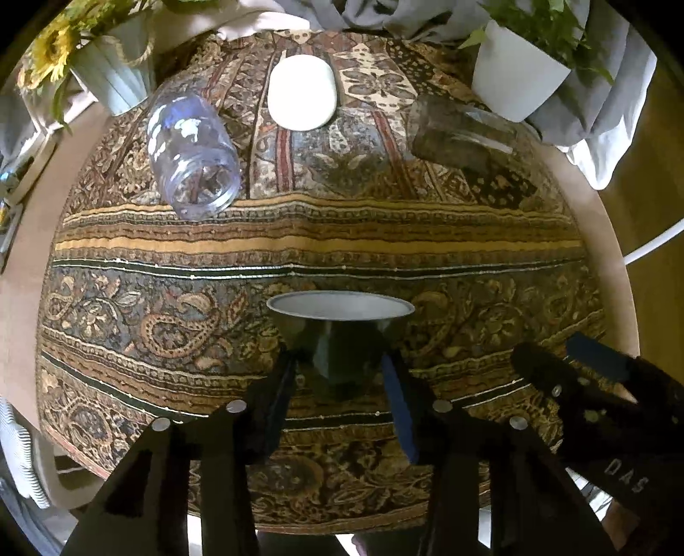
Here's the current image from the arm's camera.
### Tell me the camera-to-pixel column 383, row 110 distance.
approx. 10.0 inches

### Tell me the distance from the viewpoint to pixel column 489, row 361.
approx. 6.8 inches

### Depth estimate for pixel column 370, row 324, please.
approx. 4.1 inches

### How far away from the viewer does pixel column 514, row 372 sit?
approx. 6.7 inches

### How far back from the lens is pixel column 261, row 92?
approx. 9.8 inches

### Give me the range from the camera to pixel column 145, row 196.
approx. 7.5 inches

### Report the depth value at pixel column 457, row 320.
approx. 7.1 inches

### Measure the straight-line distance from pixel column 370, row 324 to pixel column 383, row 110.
approx. 10.7 inches

